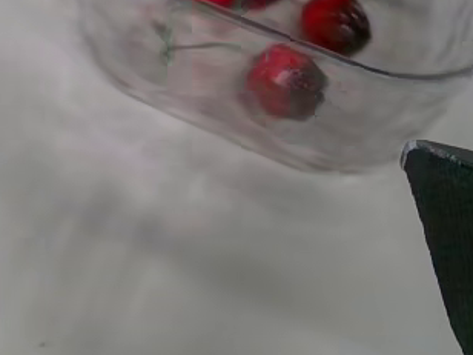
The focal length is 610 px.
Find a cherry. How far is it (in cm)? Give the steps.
Pixel: (335, 23)
Edge pixels: (312, 0), (359, 48)
Size in pixels = sqrt((359 - 312)^2 + (48 - 0)^2) = 67 px
Real size: about 2.8 cm
Distance = focal length * real size / size in pixels = 610 * 2.8 / 67 = 25.5 cm
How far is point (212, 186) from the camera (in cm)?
22.2
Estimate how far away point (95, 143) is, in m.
0.229
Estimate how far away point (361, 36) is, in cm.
25.2
